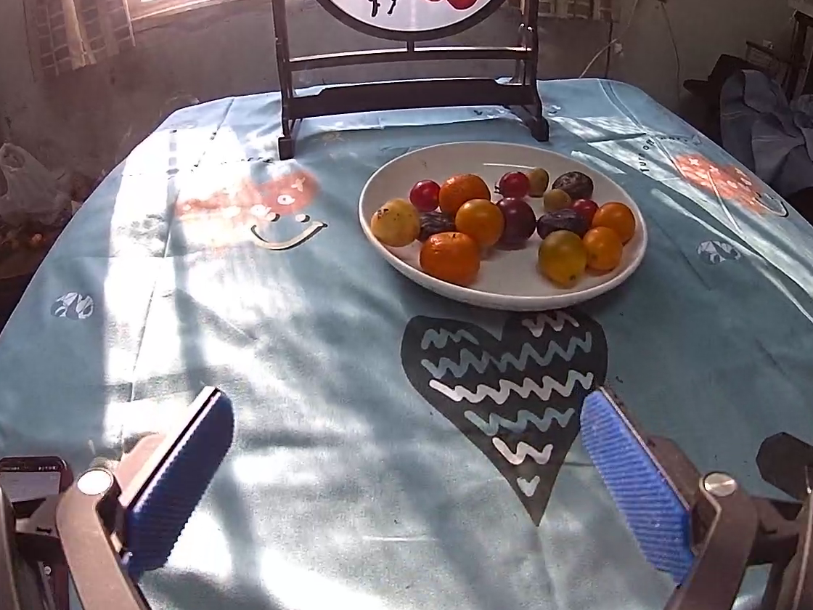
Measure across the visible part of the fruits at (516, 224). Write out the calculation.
True size: about 4.2 cm
Endpoints: (516, 199), (517, 248)
Size in the image = sqrt((517 - 516)^2 + (248 - 199)^2) = 49 px
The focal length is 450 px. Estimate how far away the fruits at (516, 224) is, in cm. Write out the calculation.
Distance = focal length * true size / size in the image = 450 * 4.2 / 49 = 38.6 cm
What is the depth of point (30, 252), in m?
0.879
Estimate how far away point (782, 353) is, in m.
0.265
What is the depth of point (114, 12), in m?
0.850
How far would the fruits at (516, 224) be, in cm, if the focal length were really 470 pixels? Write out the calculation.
Distance = focal length * true size / size in the image = 470 * 4.2 / 49 = 40.3 cm
